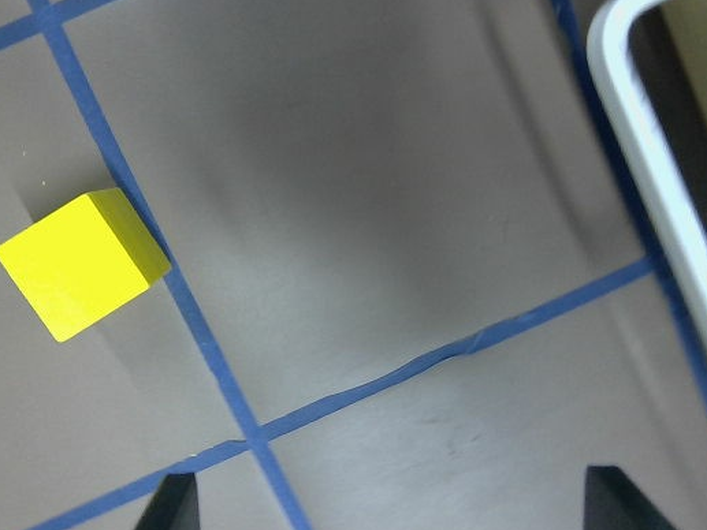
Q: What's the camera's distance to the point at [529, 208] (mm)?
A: Roughly 343 millimeters from the viewpoint.
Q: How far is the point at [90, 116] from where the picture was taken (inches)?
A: The point at [90, 116] sits about 12.5 inches away.
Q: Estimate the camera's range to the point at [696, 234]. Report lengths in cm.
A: It's about 19.5 centimeters away.
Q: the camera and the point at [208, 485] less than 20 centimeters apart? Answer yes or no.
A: No
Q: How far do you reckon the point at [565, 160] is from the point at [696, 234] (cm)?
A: Approximately 15.4 centimeters.
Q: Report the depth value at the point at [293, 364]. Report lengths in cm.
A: I'd say 34.7 centimeters.
